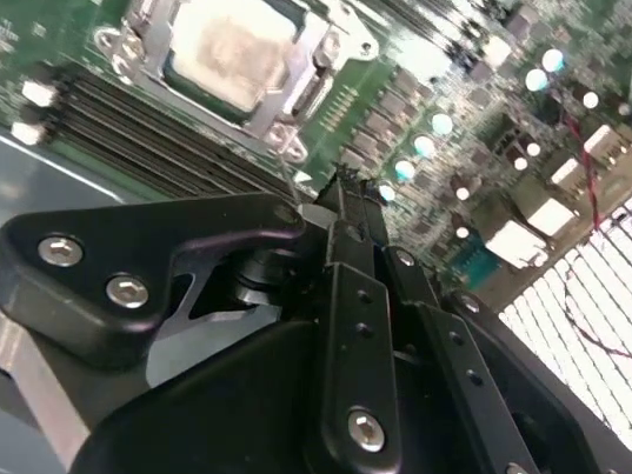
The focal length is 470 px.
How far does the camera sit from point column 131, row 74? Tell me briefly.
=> 7.7 inches, roughly.
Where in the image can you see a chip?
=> column 233, row 40
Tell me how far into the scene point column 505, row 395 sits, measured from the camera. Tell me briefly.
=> Depth: 3.9 inches.
